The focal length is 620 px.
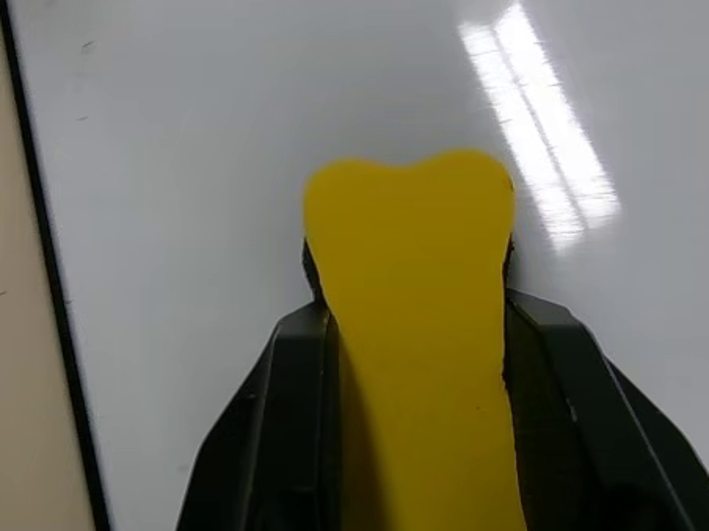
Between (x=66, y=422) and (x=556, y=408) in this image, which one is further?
(x=66, y=422)

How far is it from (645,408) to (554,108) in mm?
64

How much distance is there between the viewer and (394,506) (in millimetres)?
85

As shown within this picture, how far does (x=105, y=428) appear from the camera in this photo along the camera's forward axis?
0.396 ft

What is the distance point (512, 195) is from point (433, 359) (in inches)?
1.14

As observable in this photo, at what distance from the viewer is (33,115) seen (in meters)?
0.14

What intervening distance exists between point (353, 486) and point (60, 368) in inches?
2.97

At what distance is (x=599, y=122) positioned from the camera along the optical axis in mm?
111

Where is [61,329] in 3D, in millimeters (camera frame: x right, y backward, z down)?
(-62, -130, 14)

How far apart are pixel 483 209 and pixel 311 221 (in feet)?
0.09

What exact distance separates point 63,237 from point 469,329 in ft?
0.31

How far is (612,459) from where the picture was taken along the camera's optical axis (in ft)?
0.20

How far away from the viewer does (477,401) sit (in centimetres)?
8.7

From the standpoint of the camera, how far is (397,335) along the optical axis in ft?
0.29

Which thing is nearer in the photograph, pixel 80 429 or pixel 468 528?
pixel 468 528

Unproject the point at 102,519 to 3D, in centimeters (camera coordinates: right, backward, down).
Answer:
(-4.8, -11.7, 4.8)

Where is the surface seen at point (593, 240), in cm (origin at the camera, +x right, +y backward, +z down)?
(4.2, -10.7, -0.4)

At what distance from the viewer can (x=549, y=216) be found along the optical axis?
11.0cm

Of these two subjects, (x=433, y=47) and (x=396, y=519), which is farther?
(x=433, y=47)

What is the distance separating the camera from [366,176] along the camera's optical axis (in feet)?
0.32
